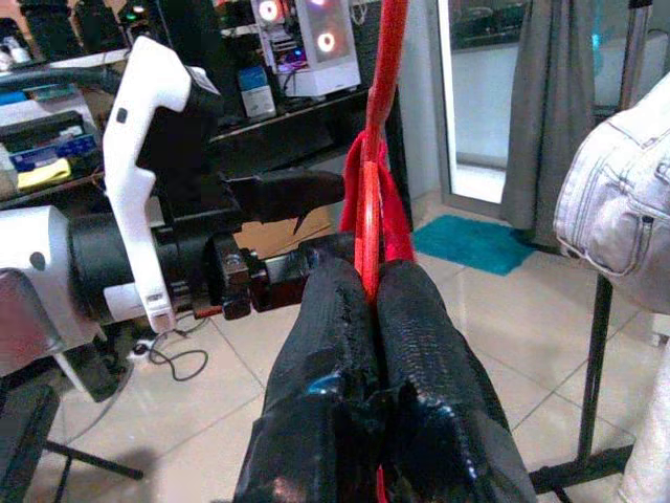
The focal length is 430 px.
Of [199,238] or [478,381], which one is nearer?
[478,381]

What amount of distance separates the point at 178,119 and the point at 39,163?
1294mm

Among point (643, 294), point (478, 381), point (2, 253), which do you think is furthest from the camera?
point (643, 294)

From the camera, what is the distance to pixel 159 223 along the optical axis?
161 mm

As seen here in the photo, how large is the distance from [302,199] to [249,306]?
80 millimetres

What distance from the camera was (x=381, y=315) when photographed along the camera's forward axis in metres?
0.074

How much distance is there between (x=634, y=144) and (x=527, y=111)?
92.4 centimetres

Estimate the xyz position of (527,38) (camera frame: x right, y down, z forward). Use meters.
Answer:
(0.522, -0.560, 1.133)

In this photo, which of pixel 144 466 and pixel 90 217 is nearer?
pixel 90 217

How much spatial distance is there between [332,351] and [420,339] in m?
0.014

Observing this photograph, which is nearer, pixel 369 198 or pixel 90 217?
pixel 369 198

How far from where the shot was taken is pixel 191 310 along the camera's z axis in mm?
175

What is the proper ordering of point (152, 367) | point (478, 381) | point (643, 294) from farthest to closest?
point (152, 367)
point (643, 294)
point (478, 381)

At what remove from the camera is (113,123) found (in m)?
0.137

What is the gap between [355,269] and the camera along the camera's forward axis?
85 mm

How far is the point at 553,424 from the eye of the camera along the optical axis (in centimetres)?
91.6

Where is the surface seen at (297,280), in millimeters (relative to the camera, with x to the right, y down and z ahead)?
(-15, 14, 175)

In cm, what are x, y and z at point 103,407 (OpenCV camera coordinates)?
(-67.9, 47.6, 123.2)

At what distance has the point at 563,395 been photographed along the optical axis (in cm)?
95.6

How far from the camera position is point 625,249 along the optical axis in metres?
0.399

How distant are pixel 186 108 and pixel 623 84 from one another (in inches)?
26.80

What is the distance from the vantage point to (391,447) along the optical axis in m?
0.063

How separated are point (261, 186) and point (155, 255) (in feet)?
0.228
